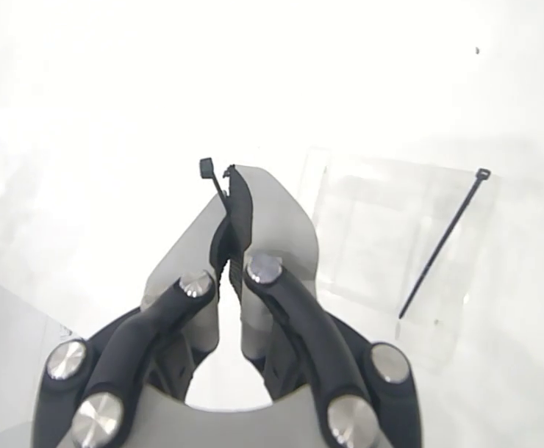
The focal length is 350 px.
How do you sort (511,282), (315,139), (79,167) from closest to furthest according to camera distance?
(511,282) → (315,139) → (79,167)

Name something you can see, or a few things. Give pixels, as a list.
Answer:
- clear tray [350, 214]

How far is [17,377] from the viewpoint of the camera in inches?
57.09

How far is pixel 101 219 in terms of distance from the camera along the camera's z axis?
30.2 centimetres

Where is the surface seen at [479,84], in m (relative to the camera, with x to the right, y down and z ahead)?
(0.120, -0.084, 0.201)

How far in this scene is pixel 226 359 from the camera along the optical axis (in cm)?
25.9

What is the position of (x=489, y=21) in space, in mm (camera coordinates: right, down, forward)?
(126, -119, 198)

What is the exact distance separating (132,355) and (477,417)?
21.6 cm

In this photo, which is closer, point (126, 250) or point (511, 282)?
point (511, 282)

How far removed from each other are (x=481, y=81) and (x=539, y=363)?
157 millimetres

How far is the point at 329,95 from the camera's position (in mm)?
230

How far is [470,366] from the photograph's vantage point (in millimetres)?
208

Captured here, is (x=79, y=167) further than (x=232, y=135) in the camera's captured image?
Yes

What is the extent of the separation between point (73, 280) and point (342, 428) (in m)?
0.330

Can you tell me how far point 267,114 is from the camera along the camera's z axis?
0.246 m

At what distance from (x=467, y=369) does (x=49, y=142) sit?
41.1 cm

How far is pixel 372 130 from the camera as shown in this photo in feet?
0.728

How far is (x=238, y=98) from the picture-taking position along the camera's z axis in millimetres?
253
